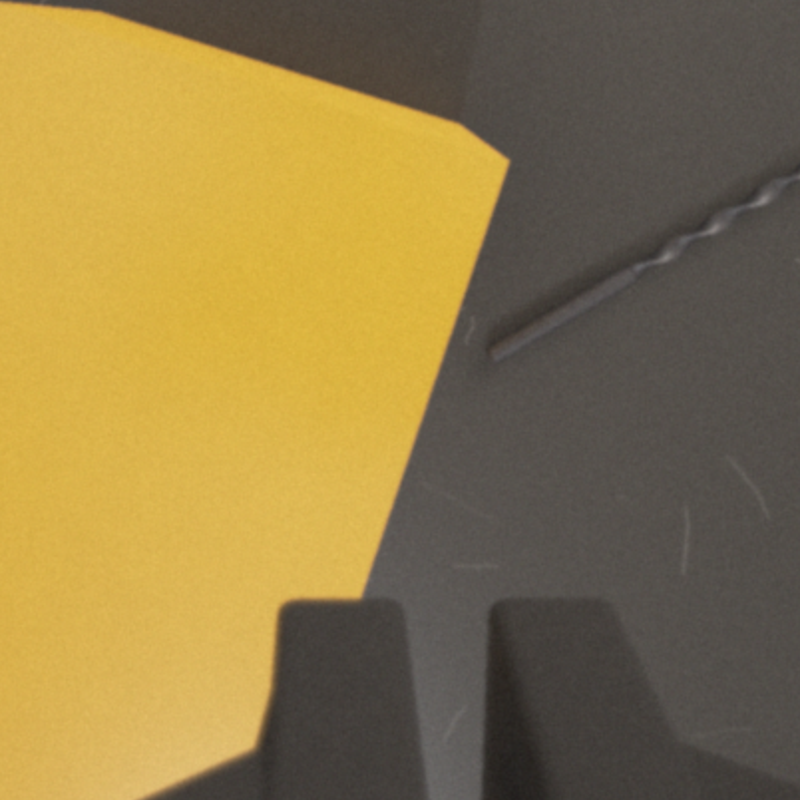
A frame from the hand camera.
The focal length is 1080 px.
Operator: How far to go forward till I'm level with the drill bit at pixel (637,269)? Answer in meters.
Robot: Roughly 0.098 m
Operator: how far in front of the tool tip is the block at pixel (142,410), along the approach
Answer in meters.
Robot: Roughly 0.047 m
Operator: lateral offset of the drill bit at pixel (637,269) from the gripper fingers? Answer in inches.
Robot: 1.7 in to the right
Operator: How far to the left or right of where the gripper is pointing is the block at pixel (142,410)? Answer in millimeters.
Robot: 33 mm to the left
